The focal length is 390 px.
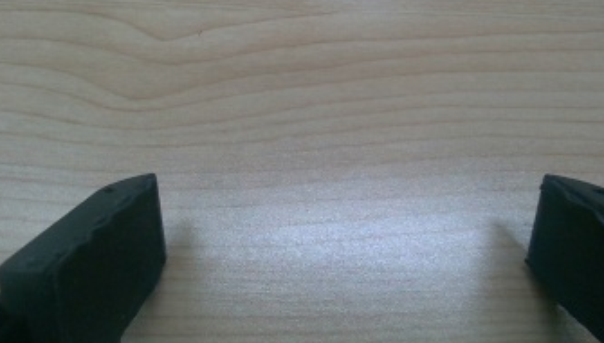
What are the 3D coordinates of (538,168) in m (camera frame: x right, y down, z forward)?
(0.069, -0.001, 0.112)

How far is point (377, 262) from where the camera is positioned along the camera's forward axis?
10.0cm

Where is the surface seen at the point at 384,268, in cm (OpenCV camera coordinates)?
(2.1, 2.5, 10.0)

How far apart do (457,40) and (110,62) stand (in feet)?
0.387

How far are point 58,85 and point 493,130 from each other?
138 mm

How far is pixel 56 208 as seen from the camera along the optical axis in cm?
10.9

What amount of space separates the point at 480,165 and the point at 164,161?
0.092 meters

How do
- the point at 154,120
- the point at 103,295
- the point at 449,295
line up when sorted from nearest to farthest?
the point at 103,295 < the point at 449,295 < the point at 154,120

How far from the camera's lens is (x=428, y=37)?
0.135 metres

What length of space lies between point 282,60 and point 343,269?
71 mm

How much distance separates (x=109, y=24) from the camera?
13.9 cm

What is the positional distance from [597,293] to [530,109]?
0.069m

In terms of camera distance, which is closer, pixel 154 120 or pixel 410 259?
pixel 410 259

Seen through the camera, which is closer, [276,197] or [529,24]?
[276,197]

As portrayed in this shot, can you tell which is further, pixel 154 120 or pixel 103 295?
pixel 154 120

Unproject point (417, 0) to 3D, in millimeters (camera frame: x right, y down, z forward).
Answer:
(43, -63, 142)

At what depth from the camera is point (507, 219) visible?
0.105 metres

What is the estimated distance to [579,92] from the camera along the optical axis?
0.123 meters

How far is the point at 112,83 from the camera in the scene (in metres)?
0.128

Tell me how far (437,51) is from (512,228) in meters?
0.063

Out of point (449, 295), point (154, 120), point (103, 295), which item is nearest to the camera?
point (103, 295)

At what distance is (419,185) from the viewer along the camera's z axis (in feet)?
0.361

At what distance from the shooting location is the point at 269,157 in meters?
0.114
